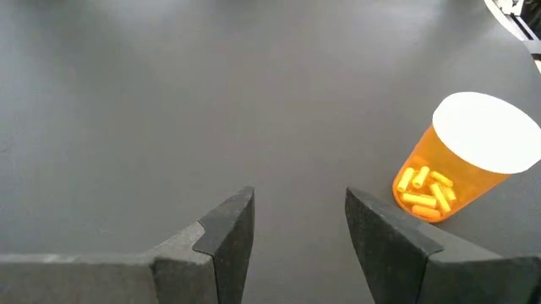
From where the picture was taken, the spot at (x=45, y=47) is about 25.7 centimeters away.
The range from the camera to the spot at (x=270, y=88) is 23.6 centimeters.
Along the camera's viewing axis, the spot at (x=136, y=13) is 30.5 centimeters out.
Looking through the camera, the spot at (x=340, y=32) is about 29.9 centimeters away.
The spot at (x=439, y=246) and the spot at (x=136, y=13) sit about 35.8 centimeters from each other.
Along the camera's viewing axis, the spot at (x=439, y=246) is 6.1 centimeters out.
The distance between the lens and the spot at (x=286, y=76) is 24.6 centimeters.
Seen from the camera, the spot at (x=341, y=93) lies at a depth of 23.5 centimeters.
